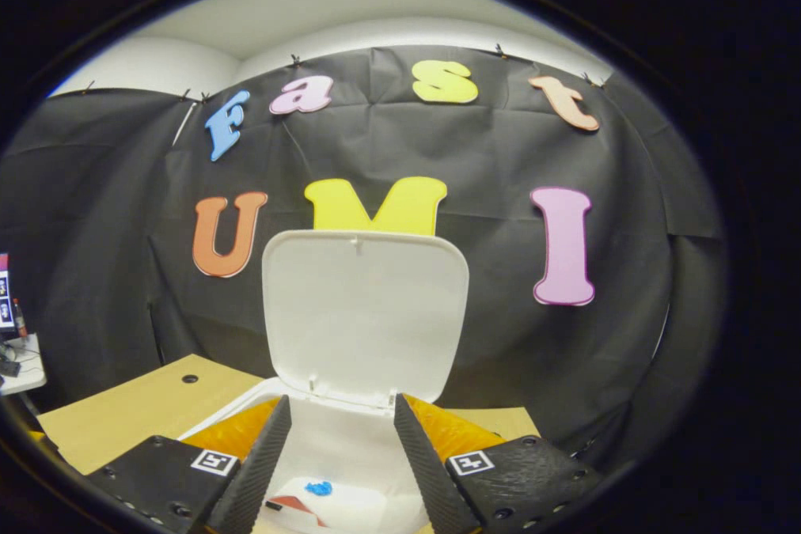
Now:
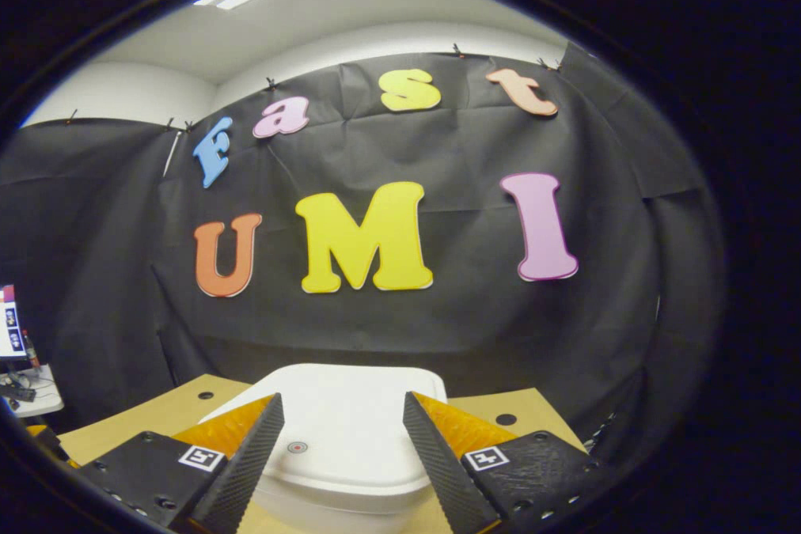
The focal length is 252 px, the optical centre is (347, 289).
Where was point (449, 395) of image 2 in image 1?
[440, 405]
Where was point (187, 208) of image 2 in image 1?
[191, 181]
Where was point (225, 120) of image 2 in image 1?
[242, 94]
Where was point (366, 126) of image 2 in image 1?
[392, 114]
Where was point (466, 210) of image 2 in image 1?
[489, 217]
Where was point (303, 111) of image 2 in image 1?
[326, 91]
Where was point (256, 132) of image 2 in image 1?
[273, 108]
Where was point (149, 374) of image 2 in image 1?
[136, 349]
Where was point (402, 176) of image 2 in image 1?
[425, 172]
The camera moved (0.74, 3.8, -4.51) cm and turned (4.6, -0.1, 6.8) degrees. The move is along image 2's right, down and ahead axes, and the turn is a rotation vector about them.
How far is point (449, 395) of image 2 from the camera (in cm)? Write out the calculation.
Match in image 1: (440, 405)
Lens distortion: too large to triangulate
Depth ≈ 60.6 cm
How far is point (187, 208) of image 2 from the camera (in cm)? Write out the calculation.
Match in image 1: (191, 181)
Lens distortion: too large to triangulate
Depth ≈ 84.4 cm
